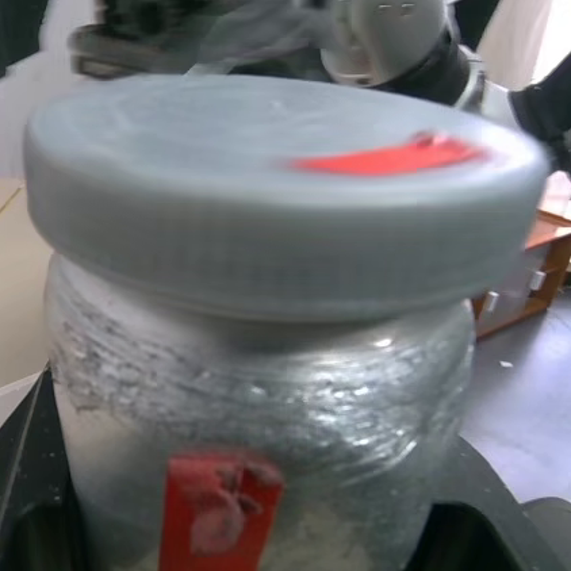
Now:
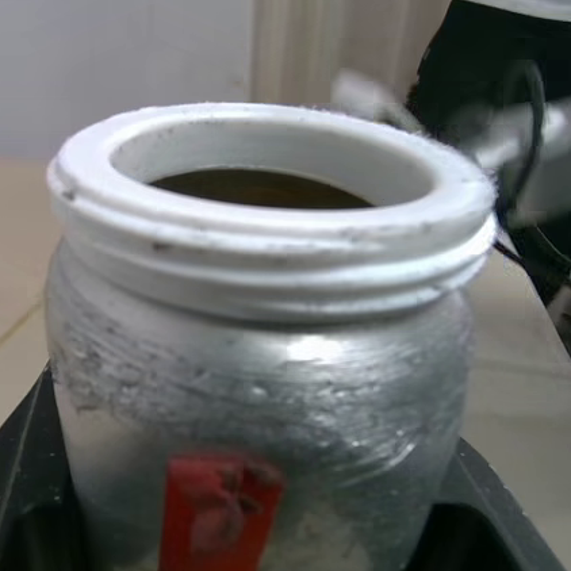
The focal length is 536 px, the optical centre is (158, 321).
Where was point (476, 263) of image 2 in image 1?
moved
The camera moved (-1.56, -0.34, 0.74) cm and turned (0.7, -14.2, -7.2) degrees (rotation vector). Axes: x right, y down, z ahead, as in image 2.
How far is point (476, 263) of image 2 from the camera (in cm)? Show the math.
Same point in image 1: it moved, so can't triangulate
Depth ≈ 5.6 cm
